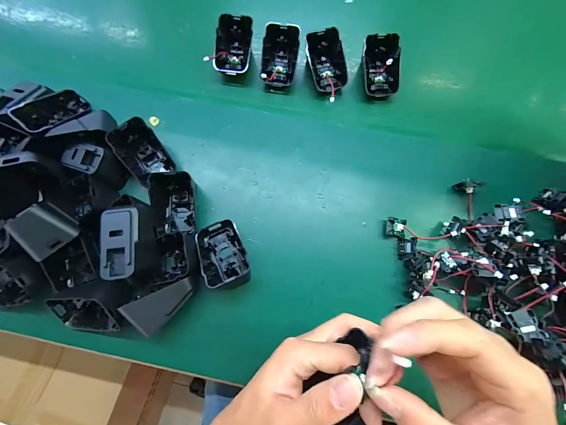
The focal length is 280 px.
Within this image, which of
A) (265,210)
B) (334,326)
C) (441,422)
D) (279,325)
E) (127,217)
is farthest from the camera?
(265,210)

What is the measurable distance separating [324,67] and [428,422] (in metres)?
0.358

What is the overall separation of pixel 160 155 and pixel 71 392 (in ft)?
1.932

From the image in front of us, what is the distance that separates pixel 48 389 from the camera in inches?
22.20

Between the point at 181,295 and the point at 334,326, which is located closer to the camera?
the point at 334,326

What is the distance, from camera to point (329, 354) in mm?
196

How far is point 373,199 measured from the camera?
0.311m

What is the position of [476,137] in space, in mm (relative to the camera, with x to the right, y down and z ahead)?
(524, -204, 748)

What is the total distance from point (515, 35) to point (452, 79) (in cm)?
15.2

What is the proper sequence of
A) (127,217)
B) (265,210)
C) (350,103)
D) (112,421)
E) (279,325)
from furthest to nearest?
(112,421) → (350,103) → (265,210) → (279,325) → (127,217)

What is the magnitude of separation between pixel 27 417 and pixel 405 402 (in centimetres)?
77.6

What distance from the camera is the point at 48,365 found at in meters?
0.571

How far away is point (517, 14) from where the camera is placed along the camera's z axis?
2.198ft

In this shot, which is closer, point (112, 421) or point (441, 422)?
point (441, 422)

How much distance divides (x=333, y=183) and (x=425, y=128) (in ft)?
2.289

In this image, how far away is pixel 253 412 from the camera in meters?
0.185

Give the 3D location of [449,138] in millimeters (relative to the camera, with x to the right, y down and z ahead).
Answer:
(486, -217, 807)

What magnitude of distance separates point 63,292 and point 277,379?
228 millimetres

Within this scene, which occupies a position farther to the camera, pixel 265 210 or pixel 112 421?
pixel 112 421

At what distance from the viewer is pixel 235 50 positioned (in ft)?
1.149

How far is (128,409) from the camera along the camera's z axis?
2.017 ft

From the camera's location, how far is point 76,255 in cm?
29.5

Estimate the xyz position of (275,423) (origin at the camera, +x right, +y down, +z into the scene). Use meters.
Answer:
(-0.005, 0.131, 0.171)
